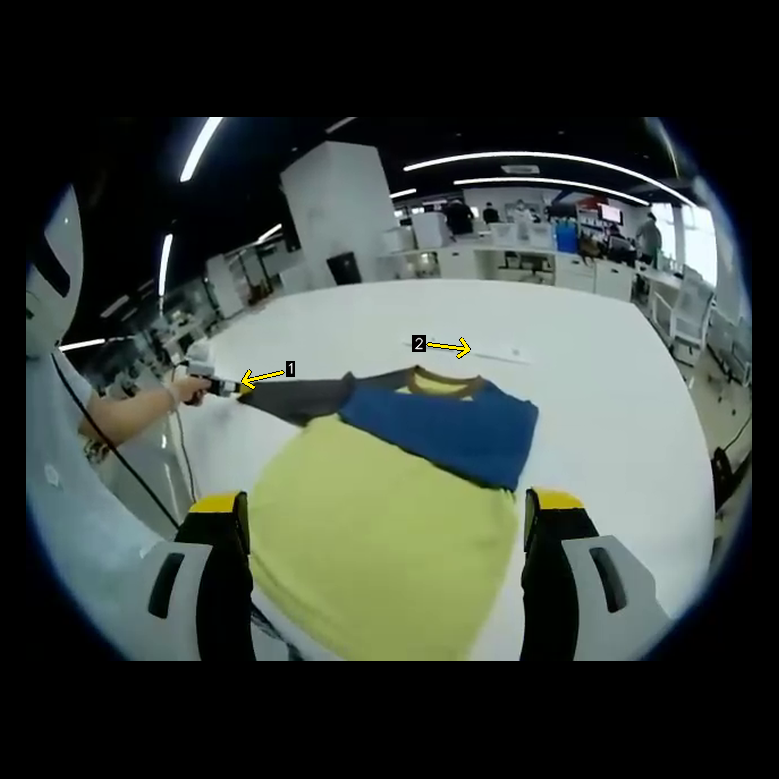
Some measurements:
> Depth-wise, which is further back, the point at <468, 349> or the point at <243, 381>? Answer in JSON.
{"result": "point at <243, 381>"}
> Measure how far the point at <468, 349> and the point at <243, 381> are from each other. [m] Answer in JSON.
{"result_m": 0.637}
